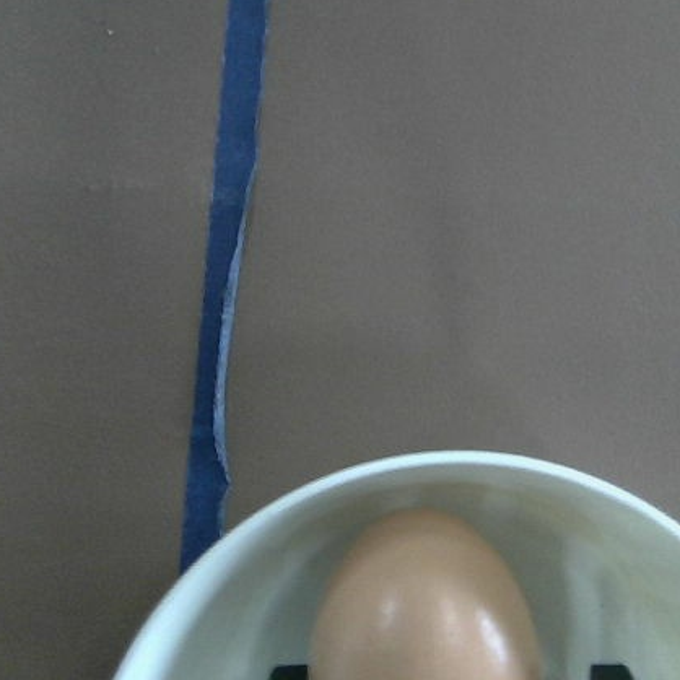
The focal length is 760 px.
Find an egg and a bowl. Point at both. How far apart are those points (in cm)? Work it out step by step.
Egg: at (422, 602), depth ≈ 13.7 cm
Bowl: at (625, 589), depth ≈ 16.0 cm
Offset across the image ≈ 4.4 cm
Depth offset = 16.0 − 13.7 = 2.3 cm
Straight-line distance = √(offset across the image² + depth offset²) = √(4.4² + 2.3²) = 5.0 cm
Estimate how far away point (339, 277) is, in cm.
17.8
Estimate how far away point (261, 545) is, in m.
0.149
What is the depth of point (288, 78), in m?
0.183
